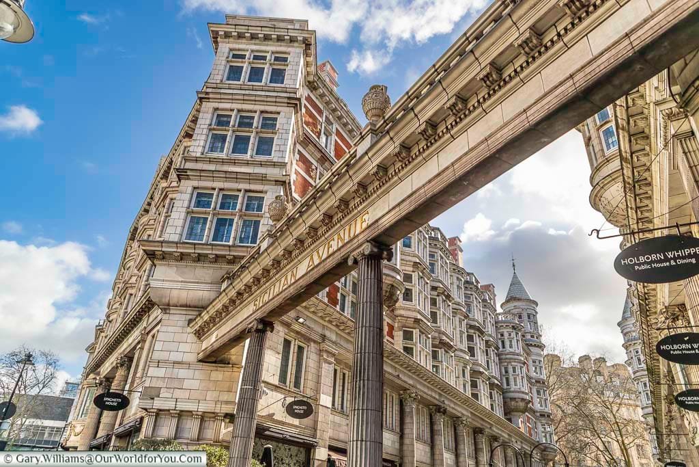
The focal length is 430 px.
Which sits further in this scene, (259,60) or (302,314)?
(259,60)

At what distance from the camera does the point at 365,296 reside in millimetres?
10281

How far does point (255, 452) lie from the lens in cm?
1759

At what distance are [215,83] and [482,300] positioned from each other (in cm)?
4364

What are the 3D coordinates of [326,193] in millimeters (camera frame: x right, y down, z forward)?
(-616, -1085, 11609)

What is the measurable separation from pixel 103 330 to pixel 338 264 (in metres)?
41.2

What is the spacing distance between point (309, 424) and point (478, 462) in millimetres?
24560

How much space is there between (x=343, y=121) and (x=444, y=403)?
2440cm

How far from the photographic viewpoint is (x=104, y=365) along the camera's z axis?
36.7 m

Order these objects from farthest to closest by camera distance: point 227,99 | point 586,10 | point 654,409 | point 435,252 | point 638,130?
point 435,252
point 654,409
point 227,99
point 638,130
point 586,10

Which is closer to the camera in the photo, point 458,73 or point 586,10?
point 586,10

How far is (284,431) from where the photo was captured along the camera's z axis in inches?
727

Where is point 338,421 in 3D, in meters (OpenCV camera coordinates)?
(-0.55, 9.70, 22.25)

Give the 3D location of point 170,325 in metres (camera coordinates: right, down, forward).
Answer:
(-8.55, 4.38, 20.64)

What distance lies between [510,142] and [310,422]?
16934mm

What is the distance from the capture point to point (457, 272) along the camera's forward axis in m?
51.3

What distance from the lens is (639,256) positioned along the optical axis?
726 cm

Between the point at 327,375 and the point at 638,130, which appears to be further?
the point at 327,375

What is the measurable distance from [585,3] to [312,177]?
25.3 metres

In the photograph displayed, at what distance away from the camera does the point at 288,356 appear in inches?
808

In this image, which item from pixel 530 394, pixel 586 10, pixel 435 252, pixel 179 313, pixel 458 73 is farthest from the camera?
pixel 530 394

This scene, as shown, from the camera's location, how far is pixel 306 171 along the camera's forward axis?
100 feet

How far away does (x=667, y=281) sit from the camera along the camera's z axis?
6875mm
